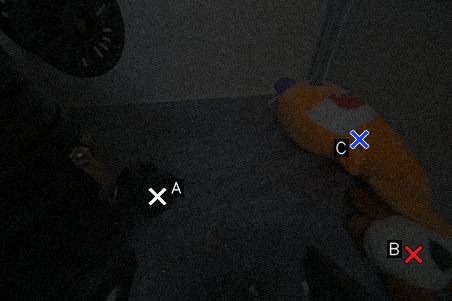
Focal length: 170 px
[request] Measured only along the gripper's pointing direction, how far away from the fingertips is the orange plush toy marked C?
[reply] 5.3 in.
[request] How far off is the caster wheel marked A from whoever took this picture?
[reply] 7.4 in.
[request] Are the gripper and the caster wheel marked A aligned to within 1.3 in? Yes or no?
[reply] No.
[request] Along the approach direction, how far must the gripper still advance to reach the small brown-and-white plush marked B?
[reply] 1.4 in.
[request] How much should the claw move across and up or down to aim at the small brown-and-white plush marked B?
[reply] 6.3 in right, 1.9 in down.
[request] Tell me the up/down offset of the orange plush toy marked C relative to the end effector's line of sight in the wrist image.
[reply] 0.4 in up.
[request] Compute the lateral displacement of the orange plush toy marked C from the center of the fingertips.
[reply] 6.5 in right.
